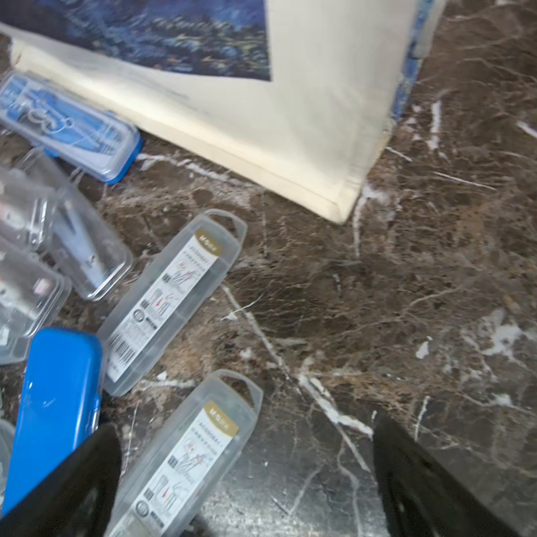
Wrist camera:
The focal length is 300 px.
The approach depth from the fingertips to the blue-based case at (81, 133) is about 20.7 cm.
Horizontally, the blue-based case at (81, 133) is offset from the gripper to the left.
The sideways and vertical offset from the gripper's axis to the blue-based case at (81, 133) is 13.9 cm left and 6.9 cm up.
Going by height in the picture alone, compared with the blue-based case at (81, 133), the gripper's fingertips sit lower.
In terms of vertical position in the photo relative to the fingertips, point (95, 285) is further up.
